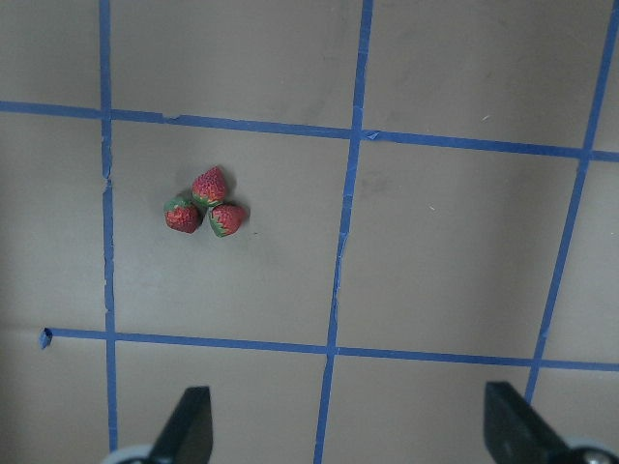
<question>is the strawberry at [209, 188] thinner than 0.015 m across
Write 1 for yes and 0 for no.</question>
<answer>0</answer>
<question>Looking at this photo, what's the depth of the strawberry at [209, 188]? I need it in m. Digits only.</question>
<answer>0.429</answer>
